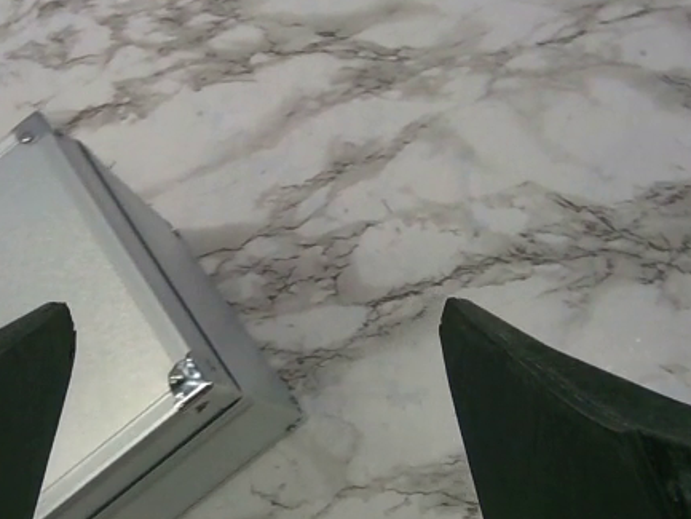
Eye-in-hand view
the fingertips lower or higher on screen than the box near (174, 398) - higher
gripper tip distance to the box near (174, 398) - 9 cm
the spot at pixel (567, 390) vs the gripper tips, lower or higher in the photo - lower
